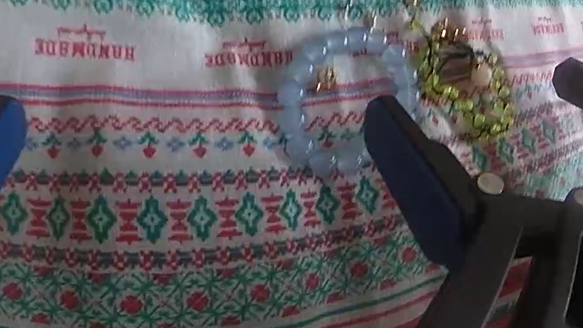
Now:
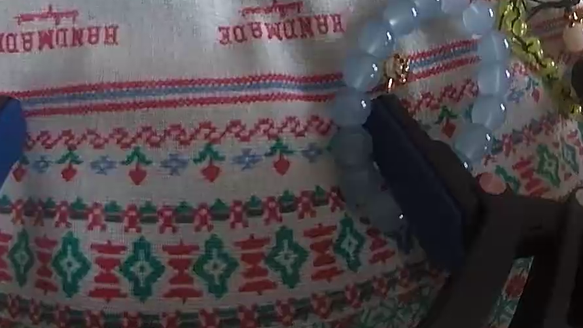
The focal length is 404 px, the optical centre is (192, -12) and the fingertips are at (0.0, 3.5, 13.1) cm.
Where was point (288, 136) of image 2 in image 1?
[252, 130]
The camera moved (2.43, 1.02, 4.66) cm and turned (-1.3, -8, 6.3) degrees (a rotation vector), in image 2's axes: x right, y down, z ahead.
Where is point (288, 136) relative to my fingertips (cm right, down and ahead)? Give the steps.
Match in image 1: (252, 130)
Lens distortion: large, but it mostly cancels out here
Without the rotation = (252, 130) rotated by (1.3, 8, -6.3) degrees = (326, 114)
Shift in x = 326 - 288 = 38 px
Pixels from centre = 326 - 192 = 134 px
Depth = (focal length * move right - pixels from centre * move ahead) / shift = (404 * 2.43 - 134 * 4.66) / 38 = (981.72 - 624.44) / 38 = 357.28 / 38 = 9.4 cm
Right of the camera ~ 2.4 cm
Down from the camera ~ 3.7 cm
From the fingertips = (right, down, depth) - fingertips = (2.4, 3.7, 9.4) - (0.0, 3.5, 13.1) = (2.4, 0.2, -3.7) cm
Would the fingertips close on that exact spot? maybe
